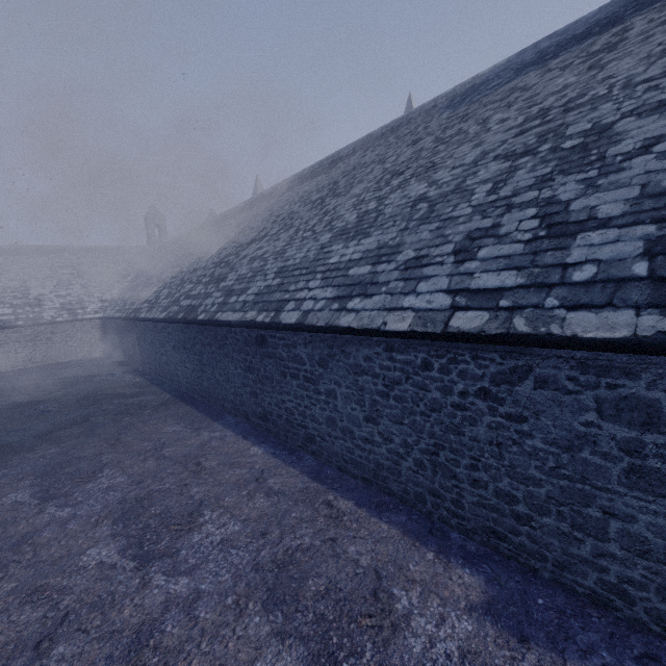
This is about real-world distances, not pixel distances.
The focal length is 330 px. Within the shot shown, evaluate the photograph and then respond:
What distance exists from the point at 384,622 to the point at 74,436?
984cm

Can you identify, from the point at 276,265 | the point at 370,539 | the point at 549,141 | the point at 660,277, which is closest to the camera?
the point at 660,277

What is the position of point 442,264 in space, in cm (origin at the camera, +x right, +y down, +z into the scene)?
(163, -101, 494)

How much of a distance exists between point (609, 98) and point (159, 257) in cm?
2887

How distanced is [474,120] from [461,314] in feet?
19.8

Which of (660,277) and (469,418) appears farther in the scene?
(469,418)

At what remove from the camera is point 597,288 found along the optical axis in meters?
3.28

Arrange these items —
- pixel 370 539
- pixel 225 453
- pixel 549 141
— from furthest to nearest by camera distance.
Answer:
pixel 225 453, pixel 549 141, pixel 370 539

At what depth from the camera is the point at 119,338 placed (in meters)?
22.0

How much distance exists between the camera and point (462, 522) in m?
4.54

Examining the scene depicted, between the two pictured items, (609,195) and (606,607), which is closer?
(606,607)

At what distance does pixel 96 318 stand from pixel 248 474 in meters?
24.6

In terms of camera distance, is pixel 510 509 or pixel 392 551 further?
pixel 392 551

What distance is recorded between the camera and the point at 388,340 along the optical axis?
504 centimetres

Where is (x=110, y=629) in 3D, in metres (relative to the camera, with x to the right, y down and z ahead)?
(-2.46, 3.28, 3.69)

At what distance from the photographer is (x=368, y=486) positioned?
5855 mm

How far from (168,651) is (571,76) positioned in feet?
34.2

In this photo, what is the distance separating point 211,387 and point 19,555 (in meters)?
6.10

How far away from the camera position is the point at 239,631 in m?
3.54

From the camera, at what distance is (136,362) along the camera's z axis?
19.0 meters

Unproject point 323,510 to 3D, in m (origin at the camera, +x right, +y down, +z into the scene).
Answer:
(-0.16, 2.85, 5.34)

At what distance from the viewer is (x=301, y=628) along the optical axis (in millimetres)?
3514

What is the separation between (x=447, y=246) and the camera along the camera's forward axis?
5148mm
